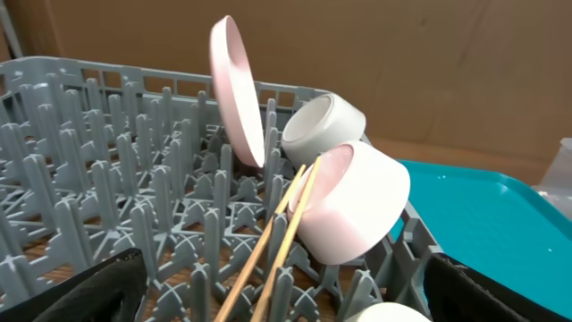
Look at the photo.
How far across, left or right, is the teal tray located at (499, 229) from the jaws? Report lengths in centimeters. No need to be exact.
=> right: 29
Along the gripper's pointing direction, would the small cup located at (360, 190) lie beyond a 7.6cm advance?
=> yes
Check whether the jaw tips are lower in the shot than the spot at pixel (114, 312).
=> no
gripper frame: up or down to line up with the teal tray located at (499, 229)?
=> down
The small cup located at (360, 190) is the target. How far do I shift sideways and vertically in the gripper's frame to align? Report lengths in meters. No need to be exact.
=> right: 0.06, then down: 0.04
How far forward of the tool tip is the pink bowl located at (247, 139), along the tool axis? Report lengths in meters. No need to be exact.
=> 0.21
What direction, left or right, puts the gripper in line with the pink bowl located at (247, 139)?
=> left
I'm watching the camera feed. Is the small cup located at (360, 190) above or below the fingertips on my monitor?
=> above
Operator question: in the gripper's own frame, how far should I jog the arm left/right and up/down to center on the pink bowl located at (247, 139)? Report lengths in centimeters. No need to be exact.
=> left: 4, then down: 4
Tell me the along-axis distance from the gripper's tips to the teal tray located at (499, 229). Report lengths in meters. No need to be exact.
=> 0.24
